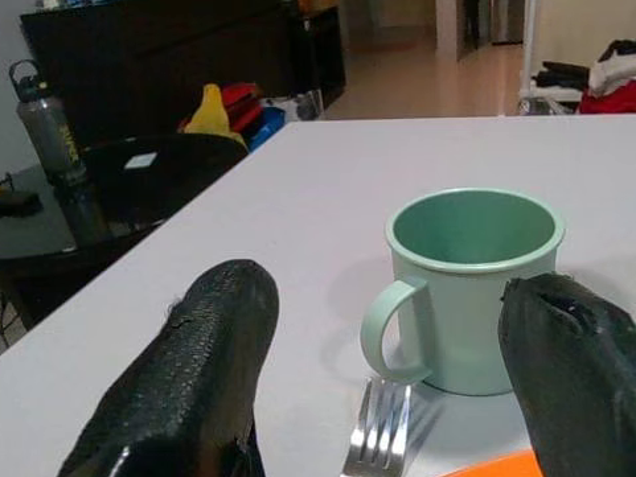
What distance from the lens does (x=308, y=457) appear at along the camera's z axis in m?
0.254

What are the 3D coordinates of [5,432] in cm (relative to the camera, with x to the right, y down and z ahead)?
(-17.2, 10.7, 30.3)

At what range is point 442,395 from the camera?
27.2 cm

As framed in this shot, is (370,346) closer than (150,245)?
Yes

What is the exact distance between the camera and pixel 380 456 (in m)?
0.243

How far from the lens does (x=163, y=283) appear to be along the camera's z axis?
41.8 cm

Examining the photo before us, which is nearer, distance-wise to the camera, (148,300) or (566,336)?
(566,336)

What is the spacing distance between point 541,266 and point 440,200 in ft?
0.243

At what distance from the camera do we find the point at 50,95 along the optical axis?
1.326 meters

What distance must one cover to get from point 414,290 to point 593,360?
0.615 feet

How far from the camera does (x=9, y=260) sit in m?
1.057

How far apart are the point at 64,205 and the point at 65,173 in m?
0.134

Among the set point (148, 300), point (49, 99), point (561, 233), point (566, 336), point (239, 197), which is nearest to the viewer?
point (566, 336)

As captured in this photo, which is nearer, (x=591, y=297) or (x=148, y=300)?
(x=591, y=297)

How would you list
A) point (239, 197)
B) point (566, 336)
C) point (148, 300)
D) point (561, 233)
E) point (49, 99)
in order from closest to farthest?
1. point (566, 336)
2. point (561, 233)
3. point (148, 300)
4. point (239, 197)
5. point (49, 99)

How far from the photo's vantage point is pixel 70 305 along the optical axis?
41.1 centimetres

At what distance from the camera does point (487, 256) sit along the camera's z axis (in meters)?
0.299

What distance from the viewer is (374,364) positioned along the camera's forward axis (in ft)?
0.860

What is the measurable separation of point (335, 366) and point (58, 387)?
0.168m

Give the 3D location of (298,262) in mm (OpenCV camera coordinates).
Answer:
(-15, 18, 409)

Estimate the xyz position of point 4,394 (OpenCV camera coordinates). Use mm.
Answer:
(-189, 94, 332)

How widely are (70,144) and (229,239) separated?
106.9 centimetres
